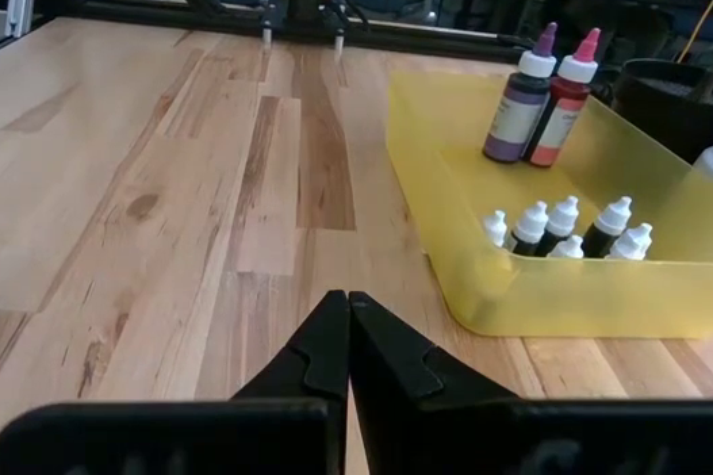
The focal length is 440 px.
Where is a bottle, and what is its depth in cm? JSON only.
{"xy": [528, 84], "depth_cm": 37.2}
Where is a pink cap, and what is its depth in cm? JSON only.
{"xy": [586, 50], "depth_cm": 36.8}
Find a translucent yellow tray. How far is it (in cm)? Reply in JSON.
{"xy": [516, 297], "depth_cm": 22.8}
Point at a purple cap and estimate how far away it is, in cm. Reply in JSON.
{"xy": [547, 39], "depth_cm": 35.8}
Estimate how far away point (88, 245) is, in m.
0.276
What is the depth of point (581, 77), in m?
0.370
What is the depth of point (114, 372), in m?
0.210
